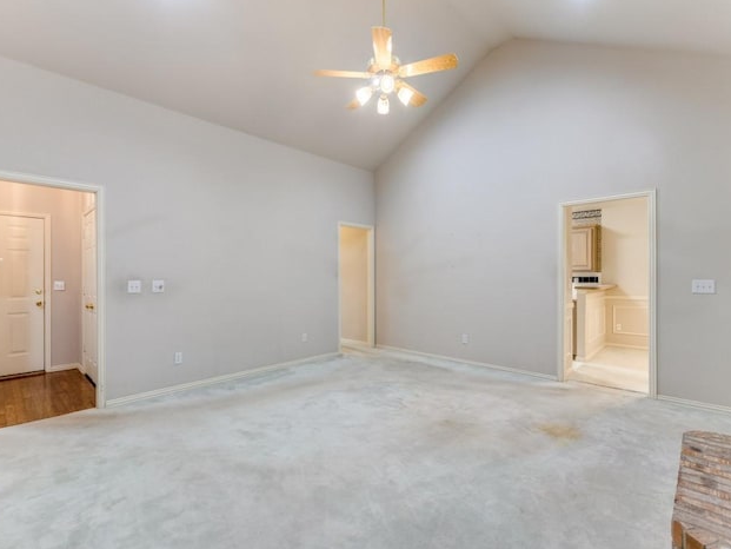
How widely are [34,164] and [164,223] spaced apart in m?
1.11

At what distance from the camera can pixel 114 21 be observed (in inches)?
120

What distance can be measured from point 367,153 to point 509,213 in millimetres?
2364

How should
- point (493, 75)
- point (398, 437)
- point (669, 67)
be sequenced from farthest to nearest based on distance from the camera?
point (493, 75)
point (669, 67)
point (398, 437)

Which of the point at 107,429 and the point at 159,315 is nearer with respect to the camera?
the point at 107,429

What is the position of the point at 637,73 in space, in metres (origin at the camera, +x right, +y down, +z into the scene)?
(2.76, -2.04, 3.90)

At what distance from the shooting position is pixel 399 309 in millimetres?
6101

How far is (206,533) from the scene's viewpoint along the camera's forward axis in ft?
5.96

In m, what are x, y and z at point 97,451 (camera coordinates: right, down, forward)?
(-1.90, 1.25, 2.65)

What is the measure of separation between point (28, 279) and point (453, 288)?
222 inches

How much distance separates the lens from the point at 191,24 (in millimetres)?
3275

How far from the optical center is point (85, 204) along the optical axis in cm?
484

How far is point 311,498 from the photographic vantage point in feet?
6.88

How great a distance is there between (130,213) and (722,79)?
568 centimetres

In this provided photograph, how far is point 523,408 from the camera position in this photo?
3.52 metres

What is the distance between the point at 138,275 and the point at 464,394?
11.6 feet

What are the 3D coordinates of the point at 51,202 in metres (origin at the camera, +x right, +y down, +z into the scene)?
(-4.16, -0.96, 4.98)

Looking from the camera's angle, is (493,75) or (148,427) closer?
(148,427)

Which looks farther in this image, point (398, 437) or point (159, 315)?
point (159, 315)

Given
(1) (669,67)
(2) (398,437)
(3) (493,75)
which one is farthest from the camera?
(3) (493,75)

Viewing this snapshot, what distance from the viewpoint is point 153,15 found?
10.2ft

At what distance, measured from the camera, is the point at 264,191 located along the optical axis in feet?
16.1

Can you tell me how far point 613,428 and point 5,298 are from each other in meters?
6.76
